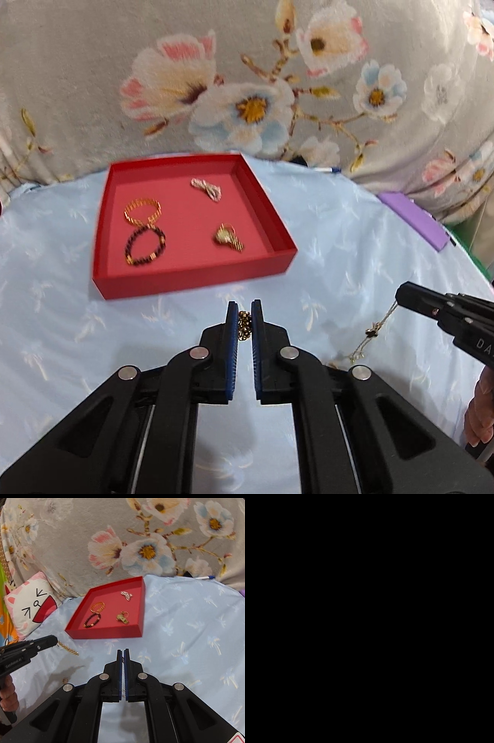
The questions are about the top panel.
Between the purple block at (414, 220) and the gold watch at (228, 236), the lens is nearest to the gold watch.
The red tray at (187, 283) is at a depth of 25.9 centimeters.
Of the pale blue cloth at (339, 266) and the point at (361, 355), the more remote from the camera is the pale blue cloth at (339, 266).
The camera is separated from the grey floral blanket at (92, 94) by 28.9 centimeters.
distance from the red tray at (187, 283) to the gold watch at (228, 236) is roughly 9.7 centimeters
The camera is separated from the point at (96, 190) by 36.9 centimeters.
